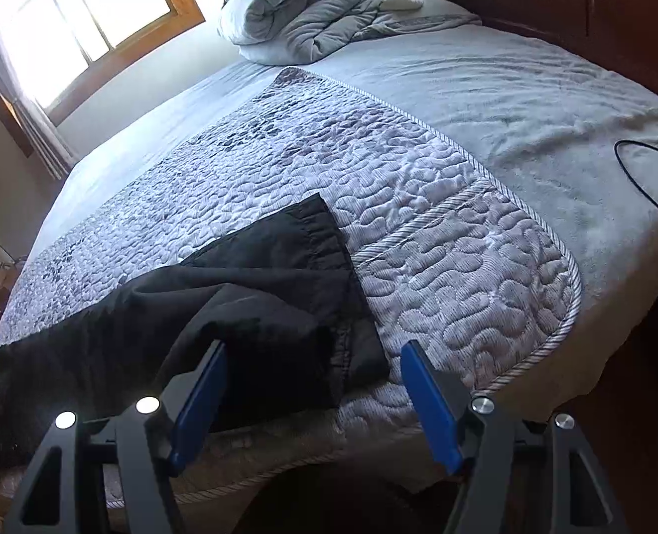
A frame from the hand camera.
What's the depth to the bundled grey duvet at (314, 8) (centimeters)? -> 73.5 cm
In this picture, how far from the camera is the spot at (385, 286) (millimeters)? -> 254 mm
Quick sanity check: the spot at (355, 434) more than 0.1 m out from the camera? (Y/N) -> Y
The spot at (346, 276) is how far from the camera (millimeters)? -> 260 mm
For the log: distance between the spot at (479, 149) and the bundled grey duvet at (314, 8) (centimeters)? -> 85.2 cm
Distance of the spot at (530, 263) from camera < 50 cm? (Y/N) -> Y
